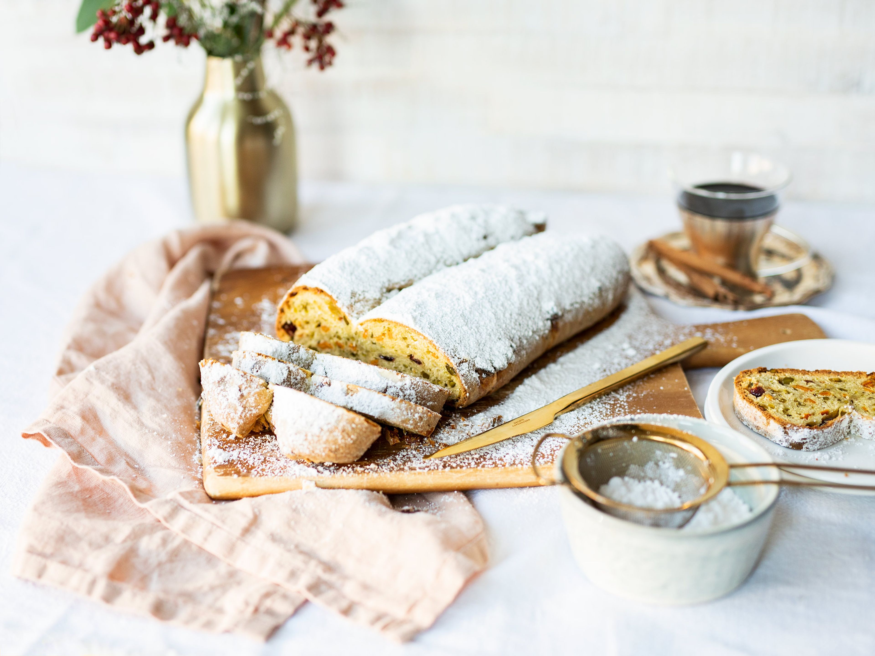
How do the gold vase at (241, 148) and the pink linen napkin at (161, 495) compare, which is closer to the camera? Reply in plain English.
Depth-wise, of the gold vase at (241, 148) and the pink linen napkin at (161, 495), the nearer is the pink linen napkin.
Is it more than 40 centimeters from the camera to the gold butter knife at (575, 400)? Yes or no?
Yes
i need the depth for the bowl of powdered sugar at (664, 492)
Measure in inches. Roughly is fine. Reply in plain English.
The range from the camera to the bowl of powdered sugar at (664, 492) is 22 inches.
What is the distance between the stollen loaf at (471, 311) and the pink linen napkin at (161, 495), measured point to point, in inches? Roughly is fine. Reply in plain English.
The 3D distance between the stollen loaf at (471, 311) and the pink linen napkin at (161, 495) comes to 8 inches.
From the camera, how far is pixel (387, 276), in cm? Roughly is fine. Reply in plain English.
The estimated depth of pixel (387, 276) from the camera is 71 centimeters.
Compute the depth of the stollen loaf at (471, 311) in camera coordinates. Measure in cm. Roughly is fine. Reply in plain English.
Measured from the camera, the stollen loaf at (471, 311) is 68 centimeters away.
